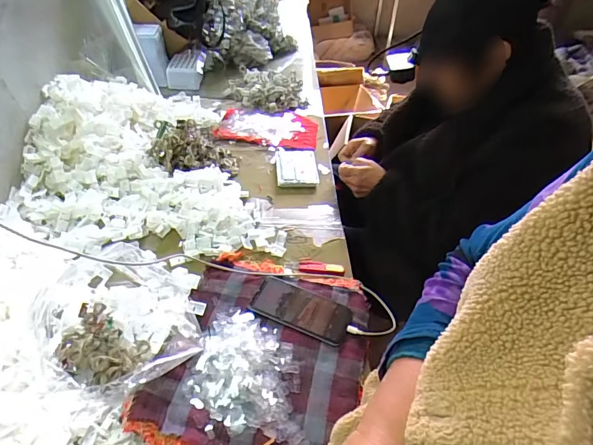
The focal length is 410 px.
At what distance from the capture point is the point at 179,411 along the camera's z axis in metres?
0.54

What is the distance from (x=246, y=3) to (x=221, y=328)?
4.739 ft

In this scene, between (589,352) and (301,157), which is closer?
(589,352)

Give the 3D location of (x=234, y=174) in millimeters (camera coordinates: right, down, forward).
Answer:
(-147, -113, 969)

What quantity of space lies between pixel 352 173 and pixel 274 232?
0.749ft

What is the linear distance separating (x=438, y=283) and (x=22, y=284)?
627 millimetres

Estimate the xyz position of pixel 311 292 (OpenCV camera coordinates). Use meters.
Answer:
(0.025, 0.118, 0.696)

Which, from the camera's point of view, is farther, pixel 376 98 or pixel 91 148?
pixel 376 98

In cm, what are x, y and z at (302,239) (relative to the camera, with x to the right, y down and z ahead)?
(1.3, 3.4, 82.0)

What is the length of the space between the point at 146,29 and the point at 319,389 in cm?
117.7

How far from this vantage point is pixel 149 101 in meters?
1.09

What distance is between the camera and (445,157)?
773 mm

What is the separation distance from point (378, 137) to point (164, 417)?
75.1 centimetres

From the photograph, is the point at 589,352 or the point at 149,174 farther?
the point at 149,174

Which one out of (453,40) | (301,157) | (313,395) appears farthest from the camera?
(301,157)

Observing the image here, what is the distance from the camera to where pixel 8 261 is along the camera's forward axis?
2.223 feet

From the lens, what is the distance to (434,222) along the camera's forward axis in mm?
787

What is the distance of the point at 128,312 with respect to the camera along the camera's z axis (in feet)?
2.12

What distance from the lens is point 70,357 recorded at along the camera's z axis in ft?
1.86

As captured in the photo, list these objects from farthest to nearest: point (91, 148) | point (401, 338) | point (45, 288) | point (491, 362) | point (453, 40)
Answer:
point (91, 148) > point (453, 40) > point (45, 288) > point (401, 338) > point (491, 362)

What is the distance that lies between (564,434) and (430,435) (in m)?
0.09

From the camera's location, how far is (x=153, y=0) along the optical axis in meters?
1.47

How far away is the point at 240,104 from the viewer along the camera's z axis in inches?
50.13
